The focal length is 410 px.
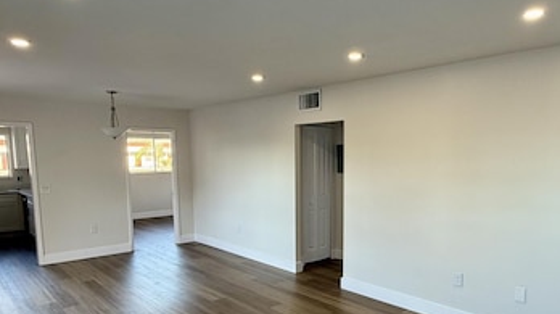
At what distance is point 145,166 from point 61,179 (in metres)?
4.49

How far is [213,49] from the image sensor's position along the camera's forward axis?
11.3 feet

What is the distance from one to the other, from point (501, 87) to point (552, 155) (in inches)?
28.2

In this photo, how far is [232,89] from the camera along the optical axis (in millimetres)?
5457

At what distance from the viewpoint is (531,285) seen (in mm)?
3126

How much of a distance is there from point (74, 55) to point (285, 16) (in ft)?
6.85

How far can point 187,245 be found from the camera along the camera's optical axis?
756cm

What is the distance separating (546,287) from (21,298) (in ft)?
18.1

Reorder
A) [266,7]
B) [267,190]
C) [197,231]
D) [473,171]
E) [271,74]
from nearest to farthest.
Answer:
[266,7], [473,171], [271,74], [267,190], [197,231]

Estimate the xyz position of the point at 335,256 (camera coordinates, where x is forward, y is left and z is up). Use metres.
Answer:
(6.30, -0.92, -1.62)

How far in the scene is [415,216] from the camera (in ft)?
13.2

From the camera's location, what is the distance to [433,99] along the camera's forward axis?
3.88 meters

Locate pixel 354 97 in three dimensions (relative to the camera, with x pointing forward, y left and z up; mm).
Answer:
(4700, -888, 664)

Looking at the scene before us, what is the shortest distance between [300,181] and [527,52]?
10.4 feet

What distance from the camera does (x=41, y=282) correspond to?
5.49 m

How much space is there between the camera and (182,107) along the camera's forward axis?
24.3 ft

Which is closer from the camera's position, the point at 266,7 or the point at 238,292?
the point at 266,7

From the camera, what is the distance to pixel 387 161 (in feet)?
14.2

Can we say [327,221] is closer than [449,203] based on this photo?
No

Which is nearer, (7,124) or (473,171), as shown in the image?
(473,171)

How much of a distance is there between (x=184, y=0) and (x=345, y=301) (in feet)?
11.2

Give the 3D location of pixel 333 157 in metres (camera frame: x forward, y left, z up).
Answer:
(6.22, -0.86, -0.02)

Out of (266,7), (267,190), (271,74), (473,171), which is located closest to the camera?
(266,7)
